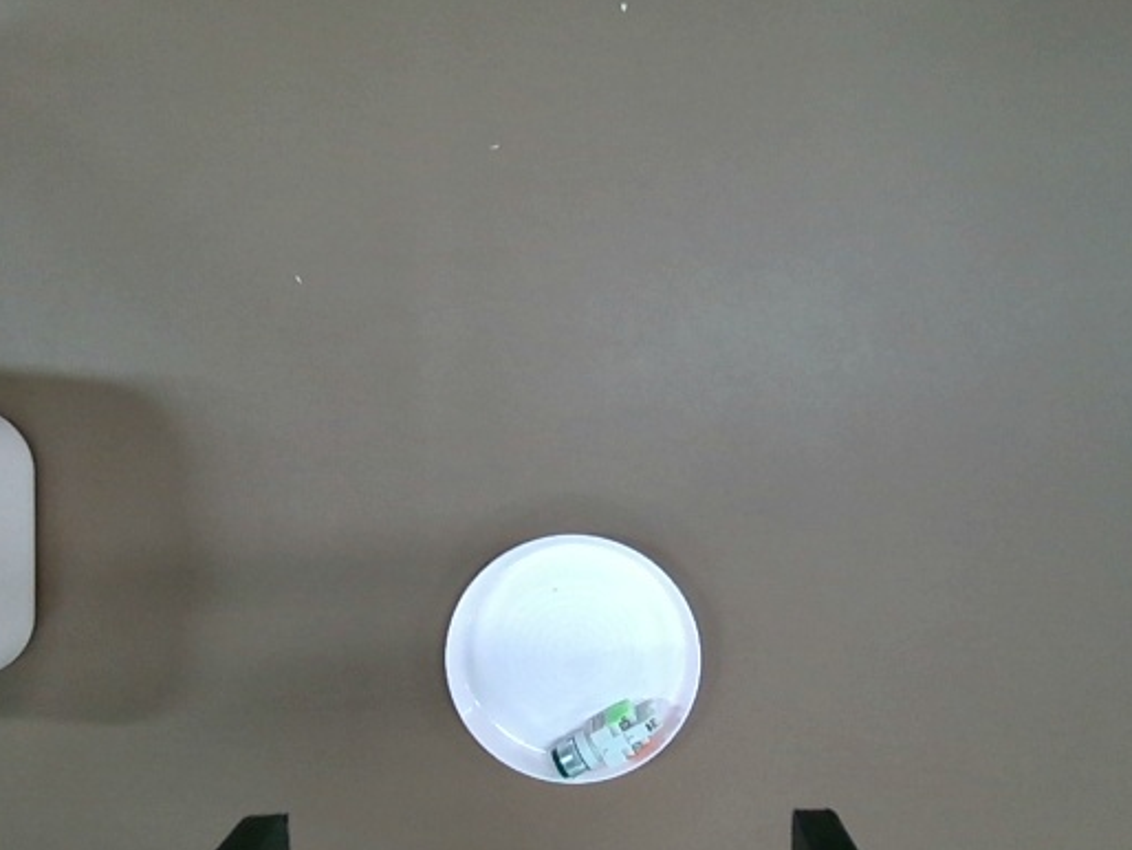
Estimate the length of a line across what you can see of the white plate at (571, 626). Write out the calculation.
Real span: about 18.4 cm
Edges: (445, 659), (699, 659)
Span in the image = 699 - 445 = 254 px
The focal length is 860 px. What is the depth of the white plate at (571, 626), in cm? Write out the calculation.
Depth = focal length * real span / span in the image = 860 * 18.4 / 254 = 62.3 cm
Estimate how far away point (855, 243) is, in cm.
59.8
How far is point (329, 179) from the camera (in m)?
0.60
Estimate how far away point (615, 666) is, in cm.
63.1
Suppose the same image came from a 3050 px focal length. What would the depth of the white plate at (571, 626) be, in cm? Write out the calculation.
Depth = focal length * real span / span in the image = 3050 * 18.4 / 254 = 220.9 cm
